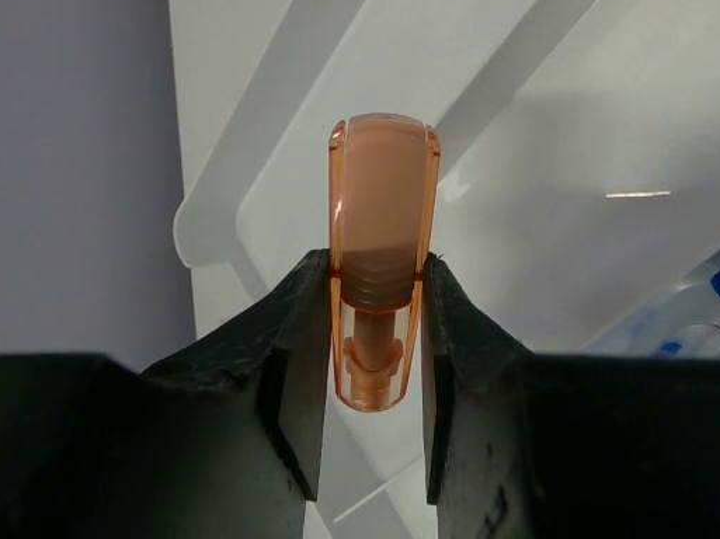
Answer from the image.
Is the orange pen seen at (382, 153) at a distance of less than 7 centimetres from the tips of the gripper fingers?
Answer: yes
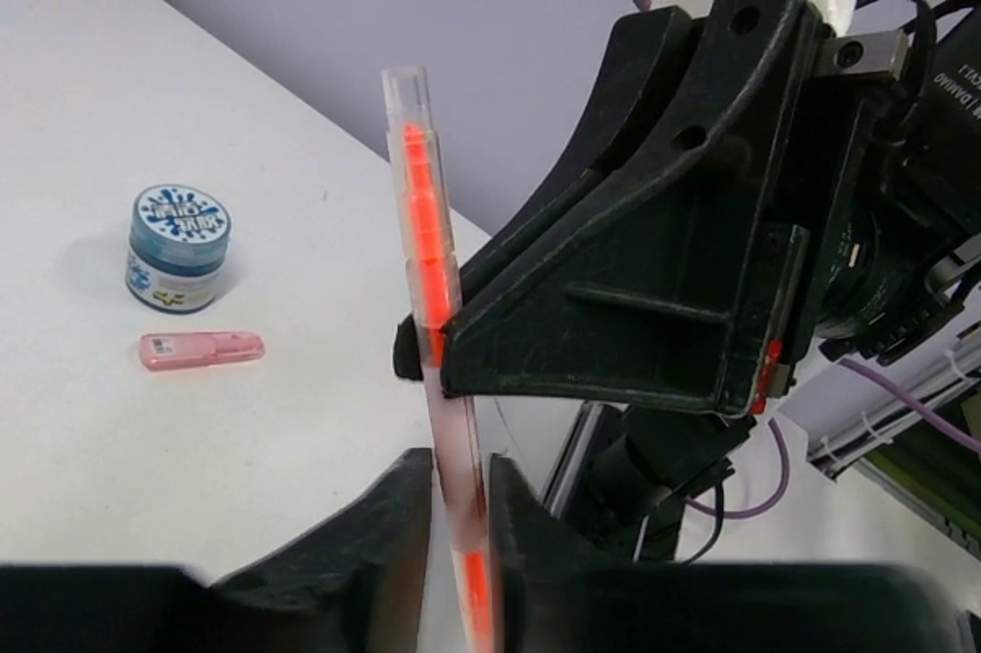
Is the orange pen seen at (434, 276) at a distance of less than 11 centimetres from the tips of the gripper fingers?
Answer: yes
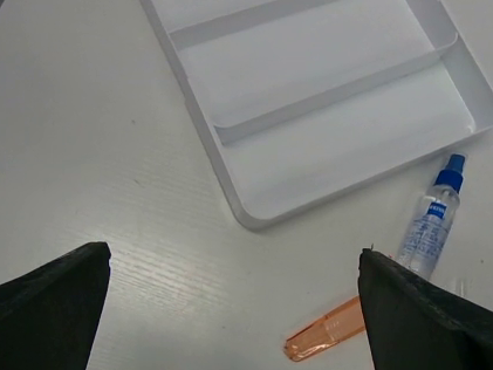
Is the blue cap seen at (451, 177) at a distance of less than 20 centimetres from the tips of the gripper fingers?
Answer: no
